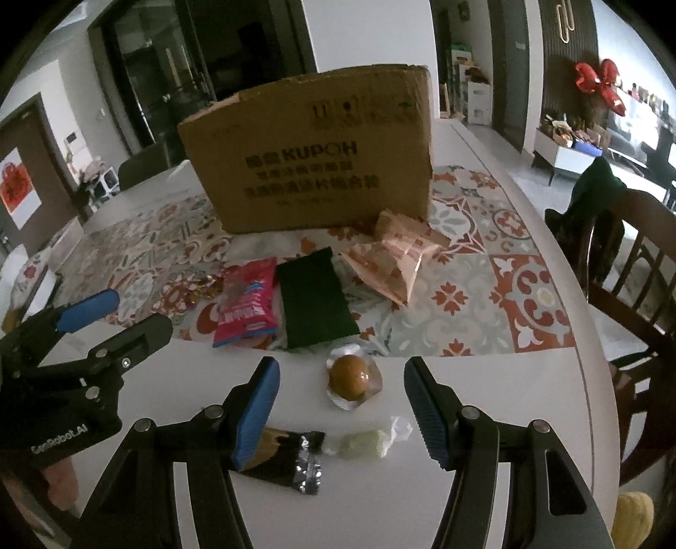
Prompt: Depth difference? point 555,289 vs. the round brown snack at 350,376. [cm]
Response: about 2.3 cm

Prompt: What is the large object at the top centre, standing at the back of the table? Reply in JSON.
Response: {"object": "cardboard box"}

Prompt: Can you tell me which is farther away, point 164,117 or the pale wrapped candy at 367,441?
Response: point 164,117

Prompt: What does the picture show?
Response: Black grippers with blue-tipped fingers reach over a dining table holding several small wrapped snacks, with a cardboard box standing behind them.

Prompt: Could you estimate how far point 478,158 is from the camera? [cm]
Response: about 33.3 cm

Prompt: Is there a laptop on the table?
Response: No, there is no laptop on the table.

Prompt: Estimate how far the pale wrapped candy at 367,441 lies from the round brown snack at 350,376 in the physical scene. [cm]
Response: about 4.1 cm

